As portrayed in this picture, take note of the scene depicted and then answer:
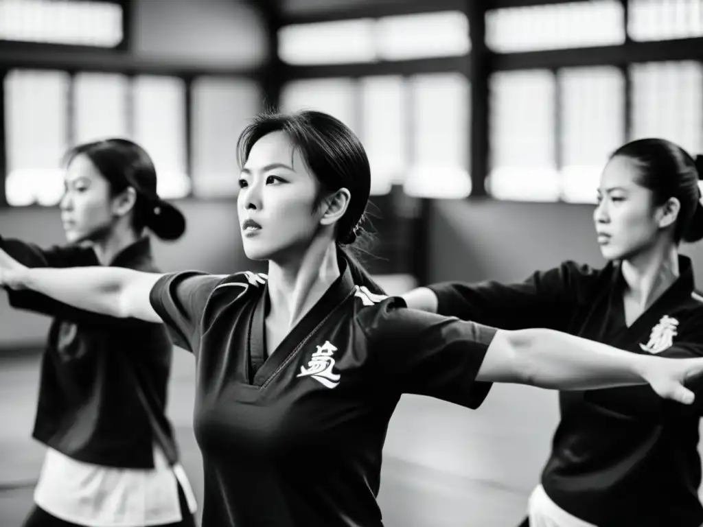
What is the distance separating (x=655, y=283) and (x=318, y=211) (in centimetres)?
115

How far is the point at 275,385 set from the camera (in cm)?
171

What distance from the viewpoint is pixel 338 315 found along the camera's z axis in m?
1.79

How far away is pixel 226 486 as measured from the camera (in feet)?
5.61

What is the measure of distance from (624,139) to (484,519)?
459 centimetres

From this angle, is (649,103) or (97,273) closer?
(97,273)

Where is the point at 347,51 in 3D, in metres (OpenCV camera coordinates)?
(-0.04, -1.97, 10.13)

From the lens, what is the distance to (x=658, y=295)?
2623 mm

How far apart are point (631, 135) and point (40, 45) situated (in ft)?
15.4

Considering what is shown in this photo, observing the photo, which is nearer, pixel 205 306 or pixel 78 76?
pixel 205 306

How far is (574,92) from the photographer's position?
848 cm

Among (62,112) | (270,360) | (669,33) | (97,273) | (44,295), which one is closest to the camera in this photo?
(270,360)

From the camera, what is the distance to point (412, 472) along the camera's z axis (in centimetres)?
498

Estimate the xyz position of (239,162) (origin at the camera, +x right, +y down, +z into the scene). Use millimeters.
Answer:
(-207, -187, 2008)

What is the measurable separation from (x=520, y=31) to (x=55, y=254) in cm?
645

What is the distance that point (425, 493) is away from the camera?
4641 millimetres

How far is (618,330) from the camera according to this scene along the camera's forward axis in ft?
8.55

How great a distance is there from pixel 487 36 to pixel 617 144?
5.15 ft

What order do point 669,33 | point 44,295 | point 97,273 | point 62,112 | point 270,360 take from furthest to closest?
1. point 62,112
2. point 669,33
3. point 44,295
4. point 97,273
5. point 270,360

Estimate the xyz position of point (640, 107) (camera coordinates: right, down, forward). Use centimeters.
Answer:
(213, -115, 801)

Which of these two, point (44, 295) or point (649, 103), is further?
point (649, 103)

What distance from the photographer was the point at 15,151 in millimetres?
8688

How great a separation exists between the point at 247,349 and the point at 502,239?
24.5 ft
